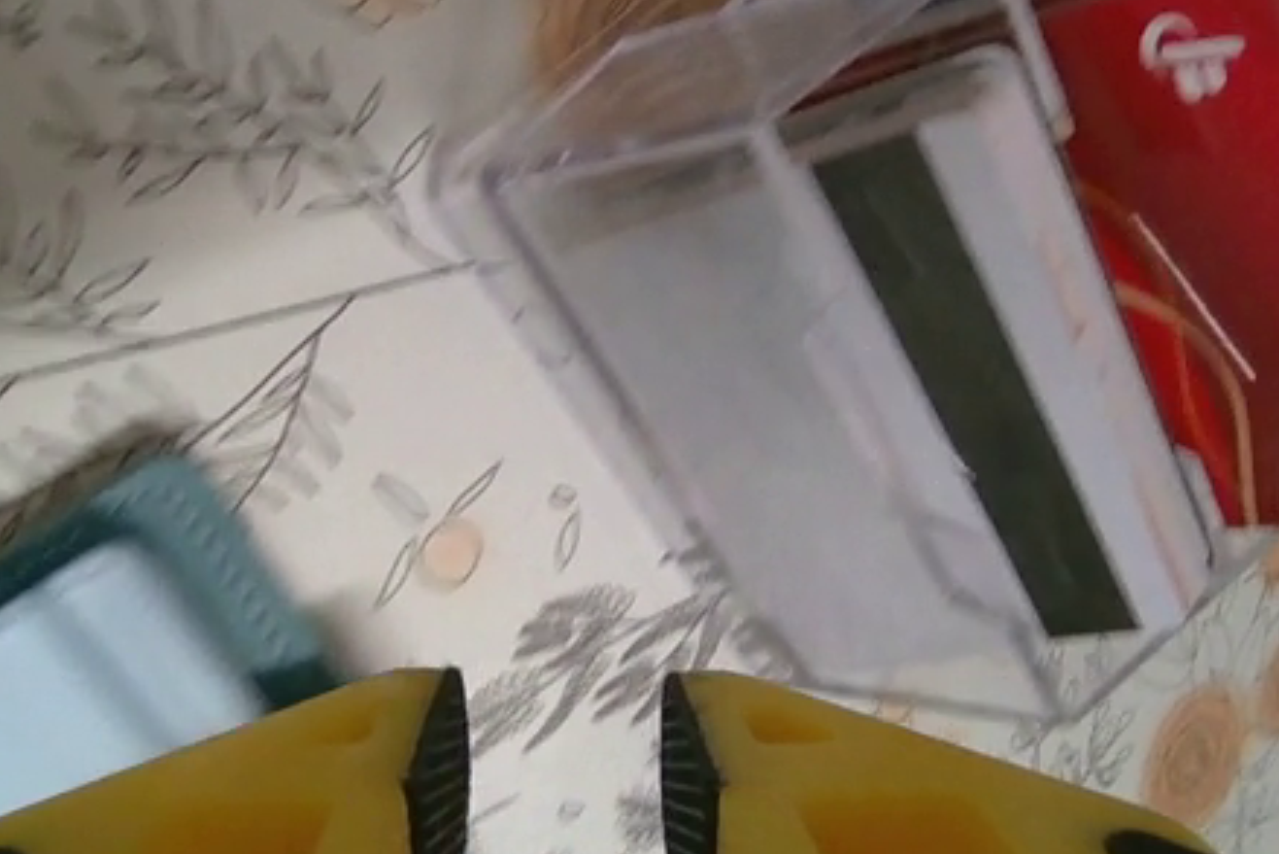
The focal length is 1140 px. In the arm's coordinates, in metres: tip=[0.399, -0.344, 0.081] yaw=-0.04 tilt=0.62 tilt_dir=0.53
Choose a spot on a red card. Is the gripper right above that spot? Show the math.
Red card: pixel (1233, 246)
Going straight down, the gripper lands at: (318, 524)
Error right in the picture ≈ 0.091 m
Error up in the picture ≈ 0.034 m
Picture right, in the arm's axes = (cos(yaw), sin(yaw)) = (cos(-0.04), sin(-0.04)) = (0.999, -0.040)
Picture up, in the arm's axes = (-sin(yaw), cos(yaw)) = (0.040, 0.999)
Move = error right × picture right + error up × picture up = 0.091 × (0.999, -0.040) + 0.034 × (0.040, 0.999) = (0.092, 0.030) m
Goal = tip + move = (0.399, -0.344) + (0.092, 0.030) = (0.491, -0.314) m
Length of the move = √(0.092² + 0.030²) = 0.097 m
Lined up (within 0.02 m)? 0.097 ≥ 0.02, so no
